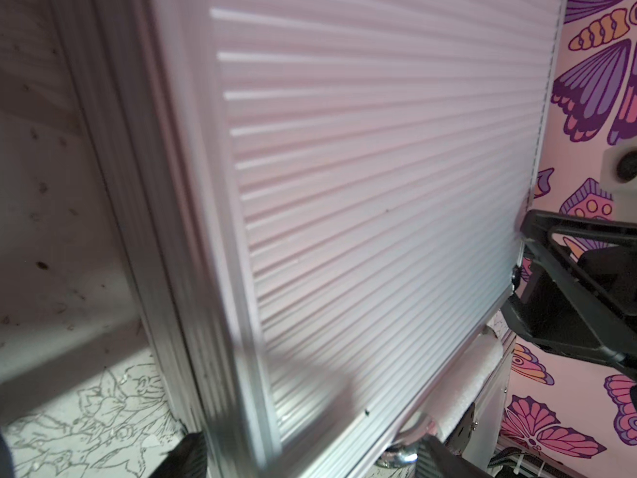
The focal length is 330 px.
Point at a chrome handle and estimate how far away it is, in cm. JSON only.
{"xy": [399, 456], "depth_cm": 13.1}
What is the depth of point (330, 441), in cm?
9.7
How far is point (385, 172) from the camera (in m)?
0.080
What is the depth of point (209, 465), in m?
0.102
